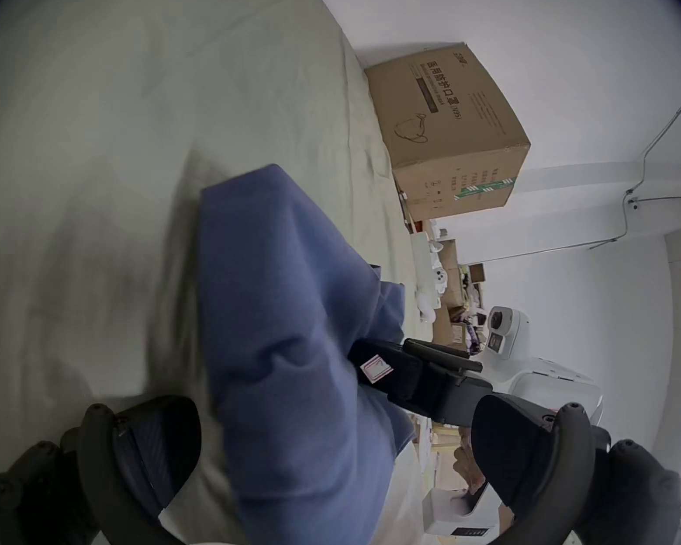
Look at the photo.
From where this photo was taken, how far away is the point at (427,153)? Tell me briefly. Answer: The distance between the lens and the point at (427,153) is 28.2 inches.
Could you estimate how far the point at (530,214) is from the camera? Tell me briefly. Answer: The camera sees the point at (530,214) at a depth of 94.6 inches.
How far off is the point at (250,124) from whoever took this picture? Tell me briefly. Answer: From the viewpoint of this photo, the point at (250,124) is 5.1 inches away.
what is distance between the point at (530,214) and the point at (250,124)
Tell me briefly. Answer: Going straight from the point at (530,214) to the point at (250,124) covers 131.1 inches.
